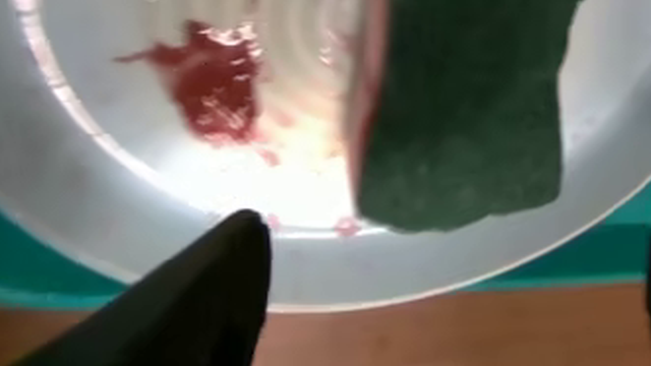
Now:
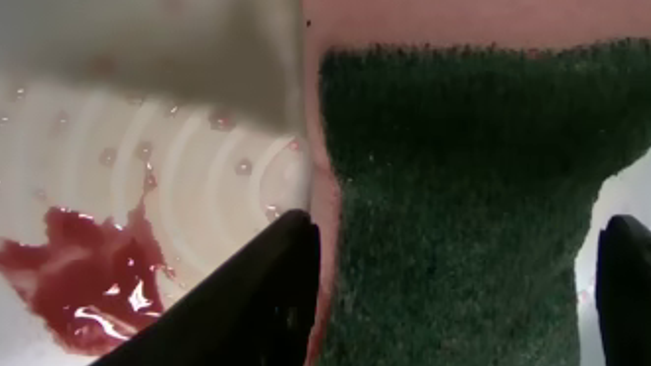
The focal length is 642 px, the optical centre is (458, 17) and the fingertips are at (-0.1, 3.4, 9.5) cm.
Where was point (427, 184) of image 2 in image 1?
out of view
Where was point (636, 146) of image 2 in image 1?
out of view
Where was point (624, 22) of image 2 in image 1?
out of view
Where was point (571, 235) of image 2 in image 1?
[551, 45]
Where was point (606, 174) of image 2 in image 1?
out of view
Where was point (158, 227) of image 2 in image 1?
[258, 40]
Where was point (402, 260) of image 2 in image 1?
[426, 46]
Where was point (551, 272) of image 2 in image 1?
[537, 75]
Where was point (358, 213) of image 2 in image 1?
[397, 10]
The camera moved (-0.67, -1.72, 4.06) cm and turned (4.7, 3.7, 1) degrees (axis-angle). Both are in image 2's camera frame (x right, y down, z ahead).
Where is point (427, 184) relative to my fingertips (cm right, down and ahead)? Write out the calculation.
Match in image 1: out of view, so can't triangulate
Depth ≈ 8.1 cm
Right of the camera = (x - centre x) * depth / focal length = (427 - 458) * 8.1 / 642 = -0.4 cm
Down from the camera = (y - centre y) * depth / focal length = (184 - 17) * 8.1 / 642 = 2.1 cm
From the fingertips = (right, down, depth) - fingertips = (-0.4, 2.1, 8.1) - (-0.1, 3.4, 9.5) = (-0.3, -1.3, -1.4) cm
Between the fingers? maybe
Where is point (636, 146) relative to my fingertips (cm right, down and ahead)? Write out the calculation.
Match in image 1: out of view, so can't triangulate
Depth ≈ 8.8 cm
Right of the camera = (x - centre x) * depth / focal length = (636 - 458) * 8.8 / 642 = 2.4 cm
Down from the camera = (y - centre y) * depth / focal length = (146 - 17) * 8.8 / 642 = 1.8 cm
From the fingertips = (right, down, depth) - fingertips = (2.4, 1.8, 8.8) - (-0.1, 3.4, 9.5) = (2.5, -1.6, -0.7) cm
Between the fingers? maybe
